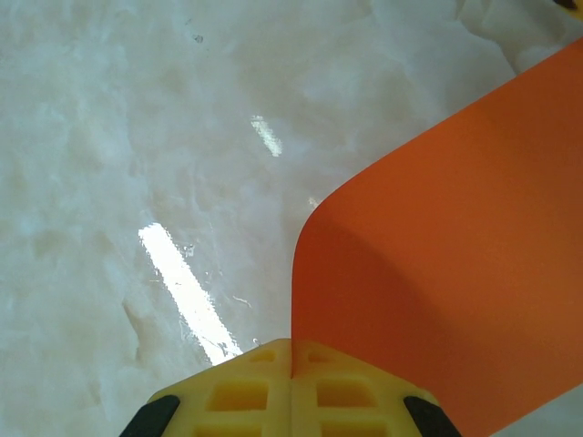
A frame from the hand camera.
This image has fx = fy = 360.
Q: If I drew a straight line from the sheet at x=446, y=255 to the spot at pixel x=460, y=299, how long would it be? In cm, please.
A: 1.6cm
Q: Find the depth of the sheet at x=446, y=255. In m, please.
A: 0.129m
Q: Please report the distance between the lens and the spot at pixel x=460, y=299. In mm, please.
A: 126mm
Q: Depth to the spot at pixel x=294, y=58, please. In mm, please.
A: 149mm
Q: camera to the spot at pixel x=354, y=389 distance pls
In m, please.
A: 0.070m
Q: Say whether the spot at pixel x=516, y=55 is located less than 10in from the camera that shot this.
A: yep
